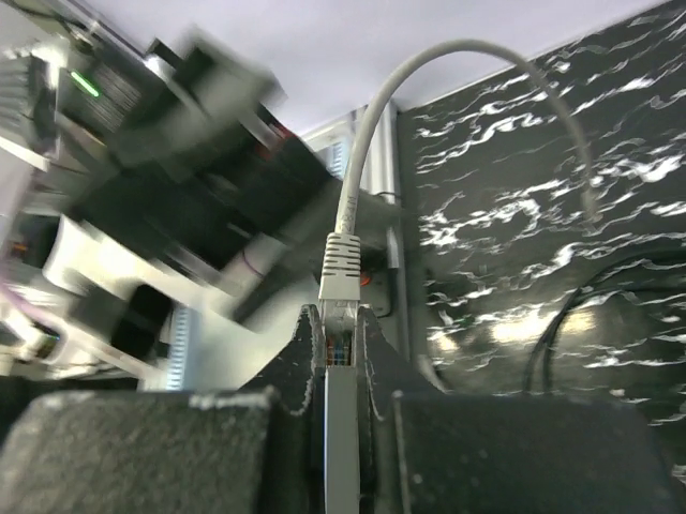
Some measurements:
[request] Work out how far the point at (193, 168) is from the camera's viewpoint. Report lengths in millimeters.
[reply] 202 mm
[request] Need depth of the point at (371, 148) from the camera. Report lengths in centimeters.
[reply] 73.2 cm
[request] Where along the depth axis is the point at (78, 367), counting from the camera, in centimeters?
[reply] 99.3 cm
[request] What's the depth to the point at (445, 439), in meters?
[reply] 0.035 m
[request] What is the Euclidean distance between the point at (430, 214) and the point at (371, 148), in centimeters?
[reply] 18.8 cm
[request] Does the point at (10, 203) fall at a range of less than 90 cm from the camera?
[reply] nope
